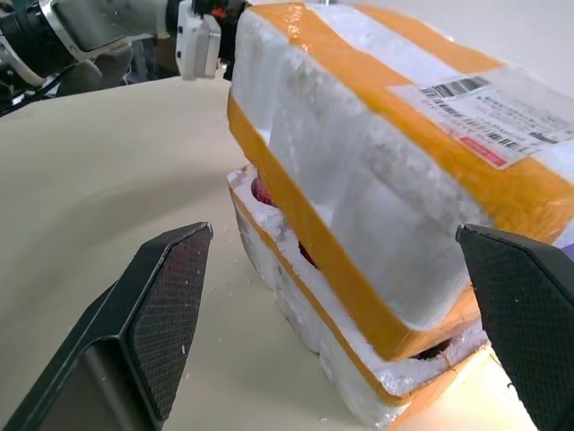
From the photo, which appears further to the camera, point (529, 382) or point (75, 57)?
point (75, 57)

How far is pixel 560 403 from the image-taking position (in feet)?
0.215

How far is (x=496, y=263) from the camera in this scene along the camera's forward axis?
3.28 inches

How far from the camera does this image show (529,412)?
6.9 cm

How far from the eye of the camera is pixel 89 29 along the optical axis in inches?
13.09

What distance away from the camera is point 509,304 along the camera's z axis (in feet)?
0.253

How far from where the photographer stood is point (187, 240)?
0.085 m

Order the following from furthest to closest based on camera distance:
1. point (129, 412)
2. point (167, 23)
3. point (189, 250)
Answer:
point (167, 23), point (189, 250), point (129, 412)

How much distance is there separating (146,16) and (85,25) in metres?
0.062

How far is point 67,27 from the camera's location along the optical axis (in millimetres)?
330

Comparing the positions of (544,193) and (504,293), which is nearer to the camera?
(504,293)

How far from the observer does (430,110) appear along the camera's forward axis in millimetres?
139

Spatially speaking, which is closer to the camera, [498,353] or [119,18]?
[498,353]

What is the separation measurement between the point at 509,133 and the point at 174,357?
0.137 metres

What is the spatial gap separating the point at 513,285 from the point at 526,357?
15mm

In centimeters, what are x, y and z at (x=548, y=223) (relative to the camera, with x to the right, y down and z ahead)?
(8.5, 0.2, 11.2)

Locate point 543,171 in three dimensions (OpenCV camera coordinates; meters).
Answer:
(0.085, -0.015, 0.115)

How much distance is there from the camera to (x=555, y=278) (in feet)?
0.216

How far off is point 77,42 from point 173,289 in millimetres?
368

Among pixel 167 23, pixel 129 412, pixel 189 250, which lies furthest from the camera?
pixel 167 23

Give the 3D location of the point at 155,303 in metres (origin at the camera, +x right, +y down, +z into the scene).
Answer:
(-0.024, 0.016, 0.066)

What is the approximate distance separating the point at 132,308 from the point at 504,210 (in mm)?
106

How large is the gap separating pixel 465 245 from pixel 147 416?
8.8 cm
